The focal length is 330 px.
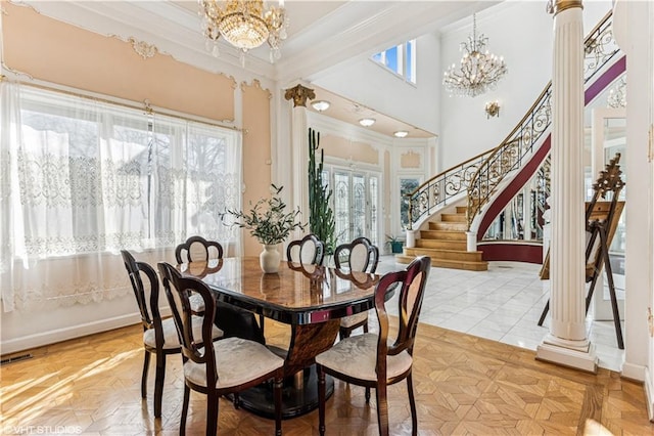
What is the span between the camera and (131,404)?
2.10 meters

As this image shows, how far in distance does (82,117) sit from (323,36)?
9.44ft

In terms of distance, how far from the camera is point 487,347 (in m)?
2.93

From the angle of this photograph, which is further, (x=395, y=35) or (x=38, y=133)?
(x=395, y=35)

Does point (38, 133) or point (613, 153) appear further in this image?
point (613, 153)

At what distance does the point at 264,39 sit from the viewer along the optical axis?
2.63 m

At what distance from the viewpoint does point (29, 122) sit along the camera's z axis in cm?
292

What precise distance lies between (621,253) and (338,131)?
5491mm

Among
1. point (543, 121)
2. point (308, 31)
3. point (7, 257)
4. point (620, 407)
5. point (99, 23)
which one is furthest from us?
point (543, 121)

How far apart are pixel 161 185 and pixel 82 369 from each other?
77.0 inches

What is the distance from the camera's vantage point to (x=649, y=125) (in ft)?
7.23

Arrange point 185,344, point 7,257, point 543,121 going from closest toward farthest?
1. point 185,344
2. point 7,257
3. point 543,121

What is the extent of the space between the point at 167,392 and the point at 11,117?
2661 millimetres

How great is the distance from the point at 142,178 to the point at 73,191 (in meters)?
0.65

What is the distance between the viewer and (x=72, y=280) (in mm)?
3178

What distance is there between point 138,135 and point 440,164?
820 cm

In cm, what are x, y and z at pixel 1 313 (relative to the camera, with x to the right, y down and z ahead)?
(-282, 83, 284)

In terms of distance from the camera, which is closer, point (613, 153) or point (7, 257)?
point (7, 257)

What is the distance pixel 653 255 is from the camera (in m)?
2.08

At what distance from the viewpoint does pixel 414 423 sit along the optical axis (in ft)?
5.76

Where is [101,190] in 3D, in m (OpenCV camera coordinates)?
(-2.27, -0.27, 3.30)

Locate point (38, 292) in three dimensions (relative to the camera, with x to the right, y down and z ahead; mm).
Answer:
(-2626, 674, 2984)

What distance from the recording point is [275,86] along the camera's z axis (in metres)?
5.04
